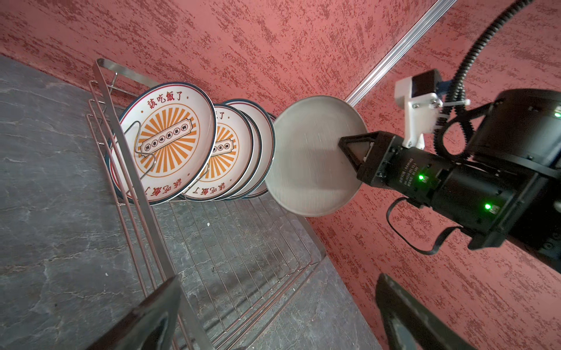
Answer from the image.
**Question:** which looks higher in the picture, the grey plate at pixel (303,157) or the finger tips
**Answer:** In the picture, the grey plate at pixel (303,157) appears higher than the finger tips.

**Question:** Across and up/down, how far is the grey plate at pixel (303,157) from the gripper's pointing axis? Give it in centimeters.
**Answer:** You'd move 5.1 centimeters right and 5.3 centimeters down.

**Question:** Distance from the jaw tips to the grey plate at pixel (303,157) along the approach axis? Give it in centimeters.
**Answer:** Roughly 28.1 centimeters ahead of the tips.

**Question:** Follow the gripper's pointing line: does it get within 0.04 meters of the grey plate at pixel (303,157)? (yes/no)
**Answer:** no

